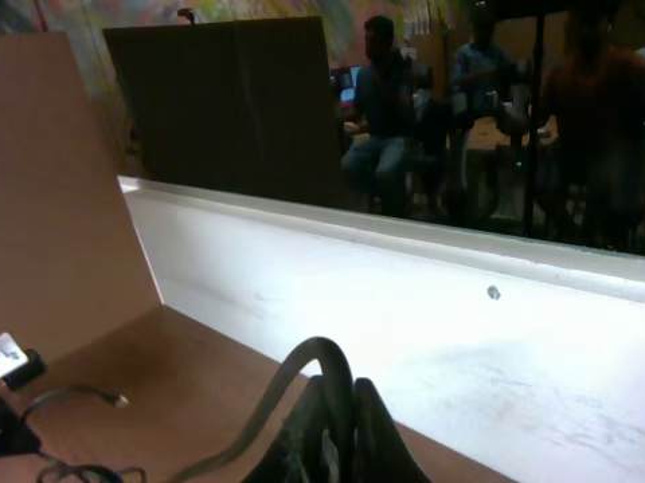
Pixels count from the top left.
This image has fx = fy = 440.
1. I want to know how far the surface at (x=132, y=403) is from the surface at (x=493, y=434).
They're about 74.3 centimeters apart.
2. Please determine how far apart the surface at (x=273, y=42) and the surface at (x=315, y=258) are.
I'd say 97.0 centimeters.
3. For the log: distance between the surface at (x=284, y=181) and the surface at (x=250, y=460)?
They're about 93.7 centimeters apart.
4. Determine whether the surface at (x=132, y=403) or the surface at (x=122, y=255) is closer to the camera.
Looks like the surface at (x=132, y=403).
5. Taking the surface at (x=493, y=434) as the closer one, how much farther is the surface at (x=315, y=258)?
The gap is 12.4 centimeters.
